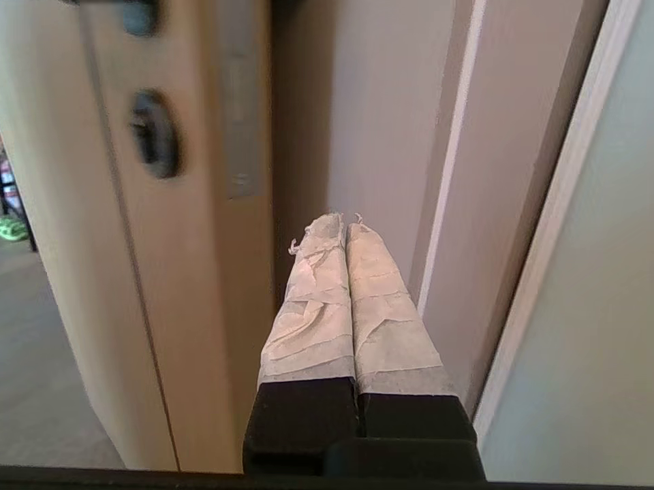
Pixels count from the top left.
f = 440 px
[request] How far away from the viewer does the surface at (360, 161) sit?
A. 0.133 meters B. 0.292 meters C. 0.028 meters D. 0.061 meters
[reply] B
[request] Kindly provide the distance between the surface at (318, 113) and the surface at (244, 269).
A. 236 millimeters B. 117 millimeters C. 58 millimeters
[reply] B
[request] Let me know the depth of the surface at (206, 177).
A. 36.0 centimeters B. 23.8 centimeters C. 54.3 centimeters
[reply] B
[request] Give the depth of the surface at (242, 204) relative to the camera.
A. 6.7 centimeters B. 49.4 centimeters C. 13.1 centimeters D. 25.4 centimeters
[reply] D
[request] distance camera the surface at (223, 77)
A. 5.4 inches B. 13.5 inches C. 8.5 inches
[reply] C
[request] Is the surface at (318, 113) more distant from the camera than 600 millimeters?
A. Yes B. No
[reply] B
